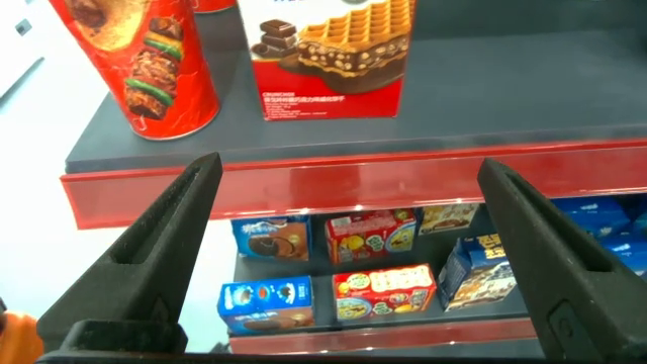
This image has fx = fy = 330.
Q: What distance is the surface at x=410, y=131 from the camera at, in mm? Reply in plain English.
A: It's roughly 210 millimetres from the lens.
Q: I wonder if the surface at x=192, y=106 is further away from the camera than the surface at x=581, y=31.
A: nope
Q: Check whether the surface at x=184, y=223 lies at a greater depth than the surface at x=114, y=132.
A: nope
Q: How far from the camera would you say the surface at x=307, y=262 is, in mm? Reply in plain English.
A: The surface at x=307, y=262 sits about 582 millimetres away.
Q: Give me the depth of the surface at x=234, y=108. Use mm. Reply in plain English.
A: Close to 232 millimetres.
